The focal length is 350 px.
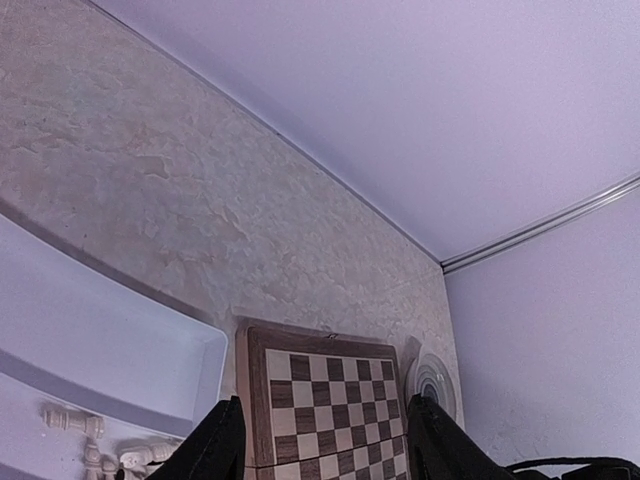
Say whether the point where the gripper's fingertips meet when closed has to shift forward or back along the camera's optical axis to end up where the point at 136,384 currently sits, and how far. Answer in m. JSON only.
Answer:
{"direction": "forward", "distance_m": 0.160}

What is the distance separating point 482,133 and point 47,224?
2.192ft

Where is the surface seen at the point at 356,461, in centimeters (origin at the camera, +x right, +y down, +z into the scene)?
(4.3, 27.2, 37.6)

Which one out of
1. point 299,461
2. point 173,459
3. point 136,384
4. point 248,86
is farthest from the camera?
point 248,86

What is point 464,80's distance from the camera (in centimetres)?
50.1

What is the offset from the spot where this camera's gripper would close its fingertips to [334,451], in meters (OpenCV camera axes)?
(0.014, 0.191, 0.262)

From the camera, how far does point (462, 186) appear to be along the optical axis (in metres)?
0.72

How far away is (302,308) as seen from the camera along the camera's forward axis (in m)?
0.46

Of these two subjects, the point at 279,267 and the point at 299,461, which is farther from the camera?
the point at 279,267

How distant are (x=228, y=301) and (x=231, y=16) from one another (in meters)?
0.38

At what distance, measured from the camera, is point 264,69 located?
1.606ft

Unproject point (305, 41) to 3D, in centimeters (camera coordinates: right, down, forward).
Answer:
(-2.3, -28.5, 45.1)

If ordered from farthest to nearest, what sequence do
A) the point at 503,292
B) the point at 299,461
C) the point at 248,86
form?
the point at 503,292 > the point at 248,86 > the point at 299,461

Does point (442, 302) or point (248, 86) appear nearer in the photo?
point (248, 86)

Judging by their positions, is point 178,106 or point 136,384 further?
point 178,106

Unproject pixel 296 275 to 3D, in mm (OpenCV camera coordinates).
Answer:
(-33, 47, 471)

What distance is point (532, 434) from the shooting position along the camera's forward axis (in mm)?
633

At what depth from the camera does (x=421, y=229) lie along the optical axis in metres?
0.85

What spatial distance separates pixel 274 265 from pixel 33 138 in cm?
32.0

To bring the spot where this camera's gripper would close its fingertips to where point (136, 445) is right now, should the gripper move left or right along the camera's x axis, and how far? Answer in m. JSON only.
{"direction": "left", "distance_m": 0.153}

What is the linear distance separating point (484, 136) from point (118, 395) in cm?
67.9

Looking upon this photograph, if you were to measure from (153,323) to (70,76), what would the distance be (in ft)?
0.95

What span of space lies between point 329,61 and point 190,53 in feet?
0.69

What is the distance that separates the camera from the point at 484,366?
80.3cm

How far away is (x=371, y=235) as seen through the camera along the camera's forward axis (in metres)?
0.68

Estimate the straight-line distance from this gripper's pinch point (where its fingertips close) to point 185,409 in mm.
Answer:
244

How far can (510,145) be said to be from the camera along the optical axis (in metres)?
0.62
